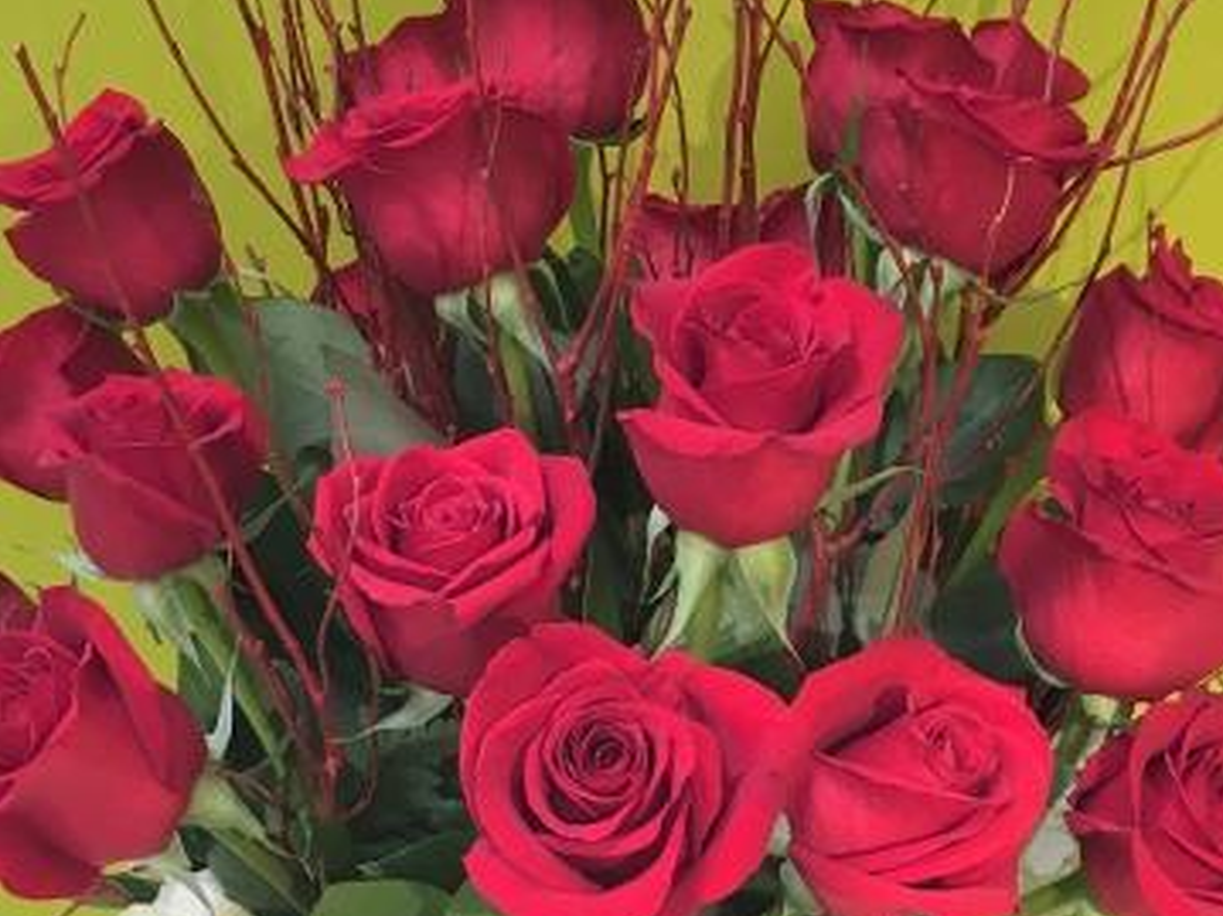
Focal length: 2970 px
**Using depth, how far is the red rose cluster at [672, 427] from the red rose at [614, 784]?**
3.4 in

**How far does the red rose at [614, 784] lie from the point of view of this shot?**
27.6 in

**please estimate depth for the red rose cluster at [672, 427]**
27.5 in

